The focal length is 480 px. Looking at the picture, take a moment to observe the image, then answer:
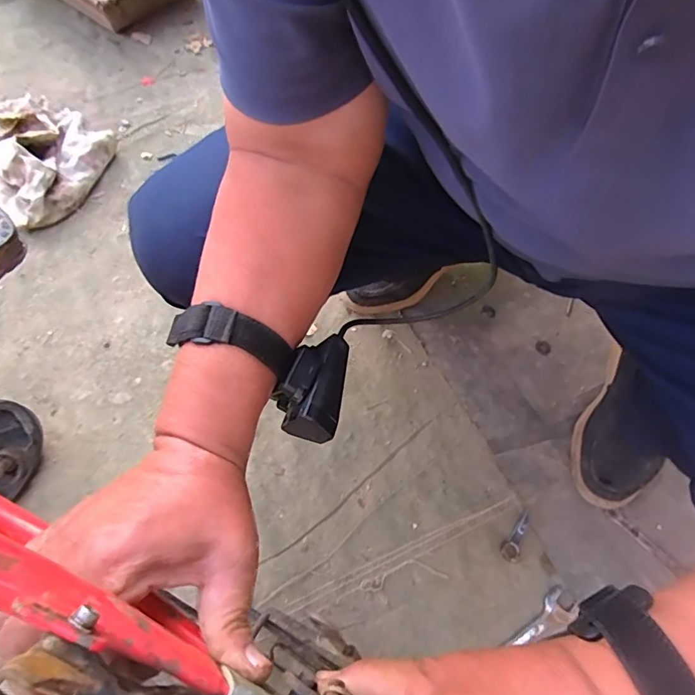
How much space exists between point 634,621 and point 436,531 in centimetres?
39.4

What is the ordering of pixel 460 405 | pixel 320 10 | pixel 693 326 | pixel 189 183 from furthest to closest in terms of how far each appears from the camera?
1. pixel 460 405
2. pixel 189 183
3. pixel 693 326
4. pixel 320 10

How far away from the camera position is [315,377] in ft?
1.025

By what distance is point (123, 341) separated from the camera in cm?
68.1

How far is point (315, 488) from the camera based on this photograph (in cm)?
59.5

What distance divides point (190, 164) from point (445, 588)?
0.507 metres

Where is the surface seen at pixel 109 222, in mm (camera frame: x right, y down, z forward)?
(-373, -195, 771)

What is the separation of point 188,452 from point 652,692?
9.20 inches

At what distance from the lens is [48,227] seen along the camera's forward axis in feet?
2.502

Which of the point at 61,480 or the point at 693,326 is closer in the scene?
the point at 693,326

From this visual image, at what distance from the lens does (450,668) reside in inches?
8.17

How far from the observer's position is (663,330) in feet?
1.141

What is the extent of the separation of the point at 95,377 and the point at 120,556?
481mm

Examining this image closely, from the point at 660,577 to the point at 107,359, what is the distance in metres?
0.744

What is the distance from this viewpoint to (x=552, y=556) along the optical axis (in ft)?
1.839

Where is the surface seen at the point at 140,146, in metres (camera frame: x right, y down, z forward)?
(-0.356, -0.345, 0.845)

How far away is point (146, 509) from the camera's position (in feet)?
0.801

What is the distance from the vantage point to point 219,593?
243 mm

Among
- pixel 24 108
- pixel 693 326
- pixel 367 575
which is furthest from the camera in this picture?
pixel 24 108

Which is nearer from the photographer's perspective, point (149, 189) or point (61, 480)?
point (149, 189)

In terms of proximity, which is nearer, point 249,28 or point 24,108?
point 249,28

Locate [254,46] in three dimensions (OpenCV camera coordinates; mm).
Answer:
(-44, -143, 233)

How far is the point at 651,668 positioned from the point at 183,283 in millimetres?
366
